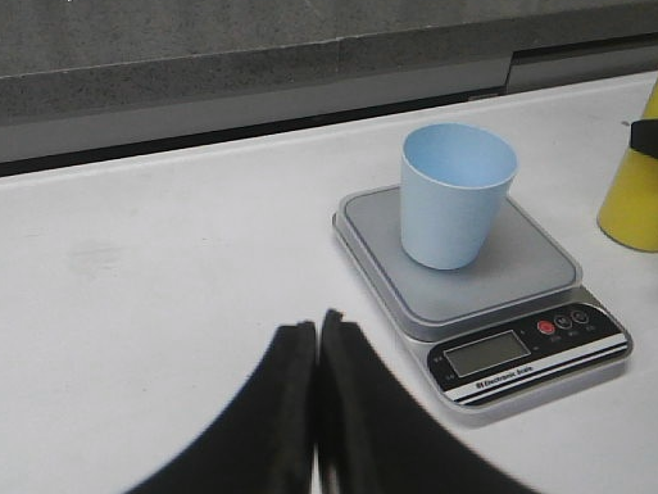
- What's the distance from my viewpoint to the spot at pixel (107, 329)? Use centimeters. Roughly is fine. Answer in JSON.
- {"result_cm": 44}
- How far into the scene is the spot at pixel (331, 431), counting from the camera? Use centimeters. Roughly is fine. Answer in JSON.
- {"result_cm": 10}
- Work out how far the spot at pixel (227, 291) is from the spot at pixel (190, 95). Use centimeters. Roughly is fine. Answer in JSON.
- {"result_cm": 20}
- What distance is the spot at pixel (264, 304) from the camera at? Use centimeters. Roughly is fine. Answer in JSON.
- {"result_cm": 46}
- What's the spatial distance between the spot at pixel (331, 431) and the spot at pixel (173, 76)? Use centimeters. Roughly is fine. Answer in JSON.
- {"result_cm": 50}
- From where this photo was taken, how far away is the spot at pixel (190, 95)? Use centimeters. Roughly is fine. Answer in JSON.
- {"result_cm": 57}
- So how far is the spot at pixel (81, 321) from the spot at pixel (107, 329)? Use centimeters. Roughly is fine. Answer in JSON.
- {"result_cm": 2}
